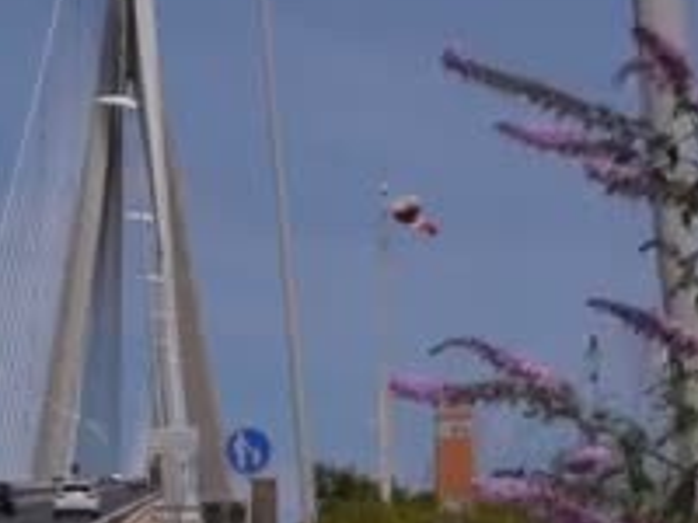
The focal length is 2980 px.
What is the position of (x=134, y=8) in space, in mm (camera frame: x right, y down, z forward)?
(-5058, -5963, 70097)

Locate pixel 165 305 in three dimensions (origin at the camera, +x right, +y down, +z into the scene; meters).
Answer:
(-4.22, 1.00, 68.72)

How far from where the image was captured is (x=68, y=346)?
247 feet

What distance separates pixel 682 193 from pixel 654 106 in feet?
2.36

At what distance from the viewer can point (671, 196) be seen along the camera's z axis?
6.58 m

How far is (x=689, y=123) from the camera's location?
679 cm

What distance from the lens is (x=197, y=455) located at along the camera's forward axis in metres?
63.2

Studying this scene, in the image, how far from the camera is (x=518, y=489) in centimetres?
672

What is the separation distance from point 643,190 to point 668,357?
0.47 metres

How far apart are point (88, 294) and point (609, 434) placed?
2726 inches

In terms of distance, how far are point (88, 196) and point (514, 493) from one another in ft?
221

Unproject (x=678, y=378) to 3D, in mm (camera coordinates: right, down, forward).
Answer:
(752, 266, 6778)

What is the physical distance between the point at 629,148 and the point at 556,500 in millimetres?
806

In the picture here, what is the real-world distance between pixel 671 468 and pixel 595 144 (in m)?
0.77

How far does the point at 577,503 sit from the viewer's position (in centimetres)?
663

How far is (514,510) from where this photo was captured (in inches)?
272

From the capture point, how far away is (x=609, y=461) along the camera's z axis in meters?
6.74

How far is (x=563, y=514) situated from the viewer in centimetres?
655
